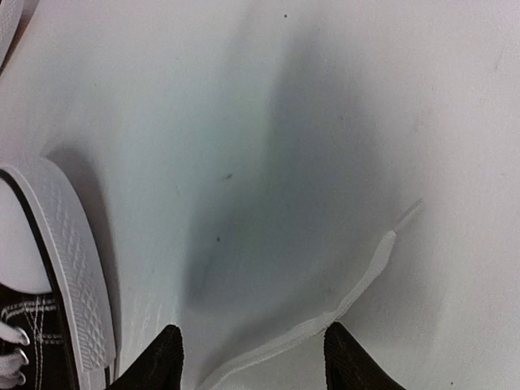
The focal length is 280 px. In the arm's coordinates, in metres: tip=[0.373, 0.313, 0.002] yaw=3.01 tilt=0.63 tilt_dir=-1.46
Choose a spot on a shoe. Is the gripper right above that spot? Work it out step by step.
Shoe: pixel (57, 331)
Where the gripper would land: (262, 330)
Gap right in the picture ≈ -0.078 m
Gap up in the picture ≈ -0.003 m
Picture right, in the arm's axes = (cos(yaw), sin(yaw)) = (cos(3.01), sin(3.01)) = (-0.991, 0.131)
Picture up, in the arm's axes = (-sin(yaw), cos(yaw)) = (-0.131, -0.991)
Move = gap right · picture right + gap up · picture up = -0.078 · (-0.991, 0.131) + (-0.003) · (-0.131, -0.991) = (0.078, -0.007) m
Goal = tip + move = (0.373, 0.313) + (0.078, -0.007) = (0.451, 0.306) m
Distance to move = √(0.078² + (-0.007)²) = 0.078 m
Lined up (within 0.02 m)? 0.078 ≥ 0.02, so no
